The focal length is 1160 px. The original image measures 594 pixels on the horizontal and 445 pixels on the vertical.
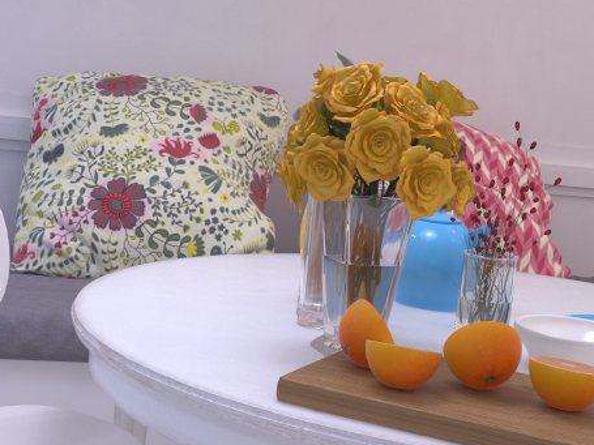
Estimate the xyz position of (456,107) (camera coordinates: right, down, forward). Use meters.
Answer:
(0.19, -0.13, 1.36)

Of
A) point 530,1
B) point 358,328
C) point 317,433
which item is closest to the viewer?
point 317,433

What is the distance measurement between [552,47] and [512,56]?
4.6 inches

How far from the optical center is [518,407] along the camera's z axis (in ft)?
3.66

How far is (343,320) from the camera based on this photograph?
120cm

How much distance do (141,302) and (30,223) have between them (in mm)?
928

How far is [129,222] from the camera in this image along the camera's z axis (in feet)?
7.76

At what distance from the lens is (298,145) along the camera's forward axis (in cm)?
131

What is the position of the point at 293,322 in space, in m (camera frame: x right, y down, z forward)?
(0.00, 0.13, 1.50)

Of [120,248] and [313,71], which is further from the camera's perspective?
[313,71]

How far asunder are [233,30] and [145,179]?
0.61 meters

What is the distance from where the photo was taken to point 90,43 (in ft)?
9.11

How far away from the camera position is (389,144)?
124cm

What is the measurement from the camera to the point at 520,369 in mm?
1372

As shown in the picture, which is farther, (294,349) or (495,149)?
(495,149)

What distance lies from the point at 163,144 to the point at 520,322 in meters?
1.24

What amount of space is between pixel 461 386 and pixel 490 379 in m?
0.04

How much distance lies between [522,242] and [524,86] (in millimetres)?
628

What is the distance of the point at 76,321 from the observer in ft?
4.65

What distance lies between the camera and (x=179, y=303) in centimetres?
155

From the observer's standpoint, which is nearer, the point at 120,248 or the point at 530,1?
the point at 120,248

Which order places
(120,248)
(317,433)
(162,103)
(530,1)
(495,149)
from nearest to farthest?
(317,433)
(120,248)
(162,103)
(495,149)
(530,1)

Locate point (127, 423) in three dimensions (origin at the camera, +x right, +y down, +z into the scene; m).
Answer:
(-0.25, 0.30, 1.72)
